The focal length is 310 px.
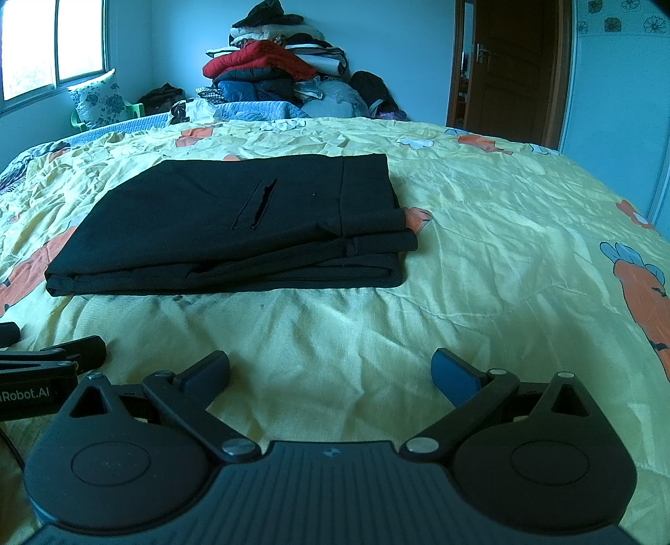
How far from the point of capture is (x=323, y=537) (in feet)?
0.115

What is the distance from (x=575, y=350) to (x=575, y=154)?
1331mm

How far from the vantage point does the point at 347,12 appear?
1724 mm

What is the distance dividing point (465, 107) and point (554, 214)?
6.780ft

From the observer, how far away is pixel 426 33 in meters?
1.728

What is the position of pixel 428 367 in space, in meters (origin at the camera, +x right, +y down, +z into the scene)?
(0.048, 0.042, 0.146)

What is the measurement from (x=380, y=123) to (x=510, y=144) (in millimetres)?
281

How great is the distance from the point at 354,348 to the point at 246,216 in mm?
126

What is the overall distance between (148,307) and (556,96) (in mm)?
1641

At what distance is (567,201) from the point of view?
1.065 feet

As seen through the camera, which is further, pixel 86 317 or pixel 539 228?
pixel 539 228

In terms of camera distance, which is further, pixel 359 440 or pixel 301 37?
pixel 301 37

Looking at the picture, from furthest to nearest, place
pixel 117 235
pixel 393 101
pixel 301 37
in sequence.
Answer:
pixel 393 101, pixel 301 37, pixel 117 235

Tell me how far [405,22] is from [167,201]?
246.5 cm

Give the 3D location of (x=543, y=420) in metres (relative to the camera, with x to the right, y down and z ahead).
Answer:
(0.050, 0.033, 0.057)

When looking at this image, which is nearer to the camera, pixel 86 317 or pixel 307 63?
pixel 86 317

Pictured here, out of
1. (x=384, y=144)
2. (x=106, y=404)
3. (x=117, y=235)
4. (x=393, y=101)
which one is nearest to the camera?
(x=106, y=404)

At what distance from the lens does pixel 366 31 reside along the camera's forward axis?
180.2cm

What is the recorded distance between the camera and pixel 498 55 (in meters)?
1.533

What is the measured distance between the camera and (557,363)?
0.457 feet

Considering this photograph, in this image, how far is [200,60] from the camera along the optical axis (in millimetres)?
2061

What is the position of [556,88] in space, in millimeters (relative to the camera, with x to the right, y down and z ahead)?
(1047, -901, 974)

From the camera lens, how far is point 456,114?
6.671 feet
